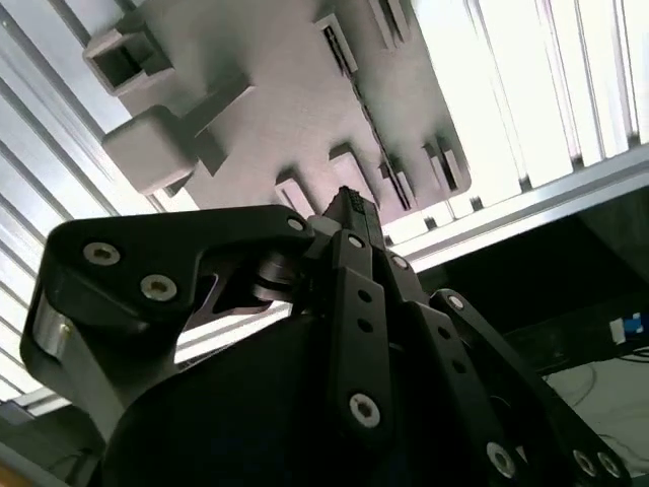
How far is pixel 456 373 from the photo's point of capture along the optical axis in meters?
0.08

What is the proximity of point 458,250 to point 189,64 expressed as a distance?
0.26 meters

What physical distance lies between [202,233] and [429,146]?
9.25 inches

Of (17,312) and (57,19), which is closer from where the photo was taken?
(57,19)

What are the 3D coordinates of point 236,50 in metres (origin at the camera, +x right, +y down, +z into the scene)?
(-0.058, -0.127, 0.267)

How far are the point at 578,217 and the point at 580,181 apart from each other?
103.0 centimetres

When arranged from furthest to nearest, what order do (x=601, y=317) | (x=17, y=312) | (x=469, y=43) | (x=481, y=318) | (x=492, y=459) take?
(x=601, y=317)
(x=17, y=312)
(x=469, y=43)
(x=481, y=318)
(x=492, y=459)

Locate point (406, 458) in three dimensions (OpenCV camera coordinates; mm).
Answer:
(14, 37, 68)

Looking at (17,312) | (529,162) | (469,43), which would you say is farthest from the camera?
(17,312)

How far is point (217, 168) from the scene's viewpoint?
0.941ft

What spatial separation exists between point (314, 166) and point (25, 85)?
0.22 metres

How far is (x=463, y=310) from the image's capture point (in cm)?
12.0

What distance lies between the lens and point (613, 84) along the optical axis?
27.4 cm

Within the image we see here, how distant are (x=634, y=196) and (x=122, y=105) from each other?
53.04 inches

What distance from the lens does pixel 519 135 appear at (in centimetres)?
29.5

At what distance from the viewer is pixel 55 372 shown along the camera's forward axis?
0.08 meters

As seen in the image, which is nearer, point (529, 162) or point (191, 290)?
point (191, 290)

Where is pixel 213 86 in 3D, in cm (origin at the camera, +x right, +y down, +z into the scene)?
(-7.7, -10.7, 28.0)

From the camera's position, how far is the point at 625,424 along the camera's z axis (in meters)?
1.39

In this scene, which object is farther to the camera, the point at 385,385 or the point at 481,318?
the point at 481,318

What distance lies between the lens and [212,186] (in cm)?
32.1

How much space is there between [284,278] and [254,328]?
313 mm

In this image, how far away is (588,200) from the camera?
0.32m
